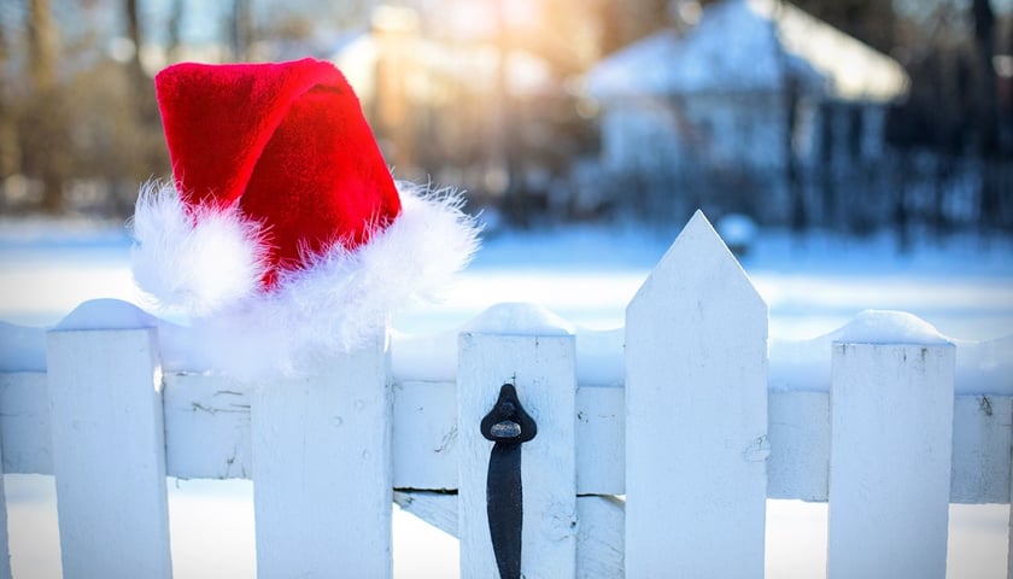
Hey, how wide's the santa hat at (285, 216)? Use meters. 0.269 meters
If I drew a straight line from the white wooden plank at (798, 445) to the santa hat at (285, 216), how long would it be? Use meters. 0.458 meters
